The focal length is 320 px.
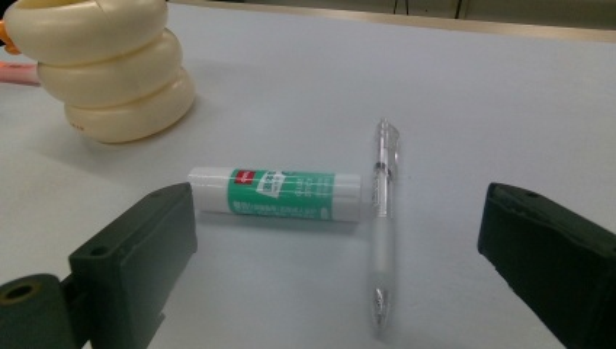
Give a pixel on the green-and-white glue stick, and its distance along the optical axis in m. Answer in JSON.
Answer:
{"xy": [276, 194], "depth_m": 0.165}

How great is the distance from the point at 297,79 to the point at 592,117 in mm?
229

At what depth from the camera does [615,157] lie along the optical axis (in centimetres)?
18.8

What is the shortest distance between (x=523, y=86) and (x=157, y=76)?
0.29m

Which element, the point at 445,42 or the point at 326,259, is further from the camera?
the point at 445,42

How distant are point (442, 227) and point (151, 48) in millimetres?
224

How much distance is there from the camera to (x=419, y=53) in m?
0.32

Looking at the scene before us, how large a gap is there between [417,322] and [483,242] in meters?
0.06

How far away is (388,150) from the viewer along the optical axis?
0.21 metres

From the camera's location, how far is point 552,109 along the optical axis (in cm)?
22.8

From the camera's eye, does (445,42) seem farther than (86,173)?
Yes

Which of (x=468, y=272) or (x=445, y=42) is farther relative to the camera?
(x=445, y=42)

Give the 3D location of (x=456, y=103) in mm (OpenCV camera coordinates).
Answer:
(118, -56, 246)

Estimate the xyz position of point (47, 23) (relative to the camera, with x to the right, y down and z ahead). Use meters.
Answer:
(-0.154, -0.090, 0.186)

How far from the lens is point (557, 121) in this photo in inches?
8.58

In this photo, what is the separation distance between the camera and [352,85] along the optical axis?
0.929ft

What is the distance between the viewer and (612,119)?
21.4 cm

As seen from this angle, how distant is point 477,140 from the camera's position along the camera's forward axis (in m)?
0.21
